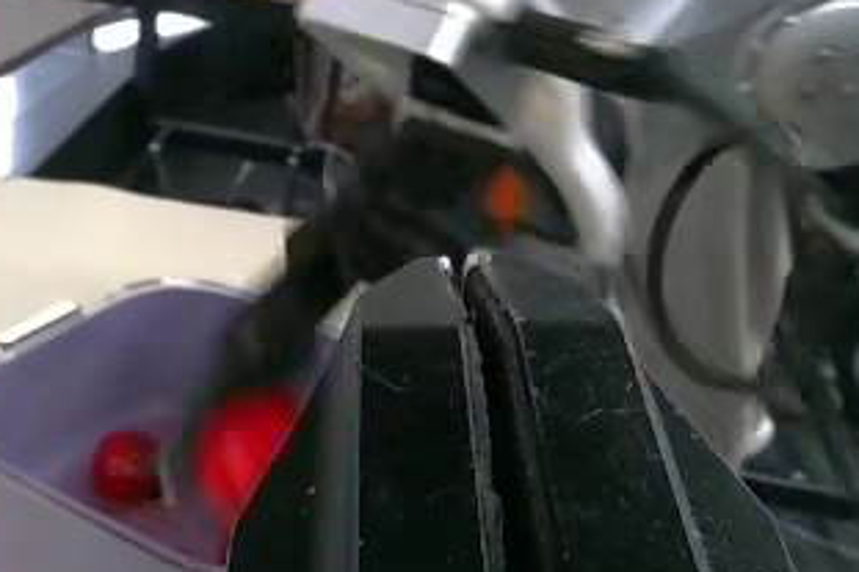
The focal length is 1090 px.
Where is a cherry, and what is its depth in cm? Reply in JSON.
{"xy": [122, 473], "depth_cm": 38.5}
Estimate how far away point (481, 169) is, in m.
0.279
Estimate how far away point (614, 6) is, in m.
0.318
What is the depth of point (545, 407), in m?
0.068
